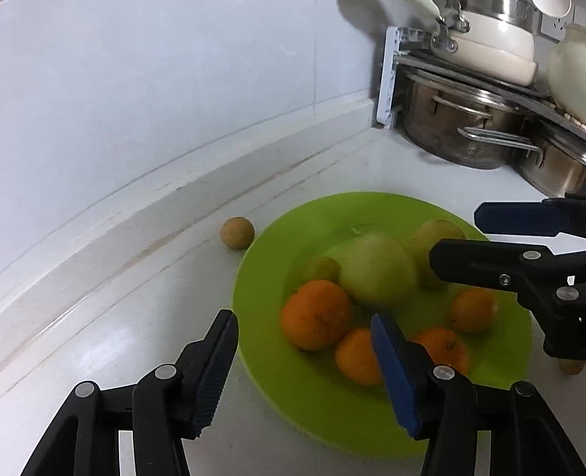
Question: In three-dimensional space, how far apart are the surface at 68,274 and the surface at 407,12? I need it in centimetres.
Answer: 58.3

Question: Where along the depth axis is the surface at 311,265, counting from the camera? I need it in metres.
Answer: 0.199

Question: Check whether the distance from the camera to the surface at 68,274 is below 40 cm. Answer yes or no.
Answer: Yes.

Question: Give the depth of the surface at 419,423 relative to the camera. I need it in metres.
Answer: 0.061

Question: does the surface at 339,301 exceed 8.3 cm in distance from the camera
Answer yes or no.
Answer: Yes.

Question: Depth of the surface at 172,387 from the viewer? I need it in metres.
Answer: 0.071

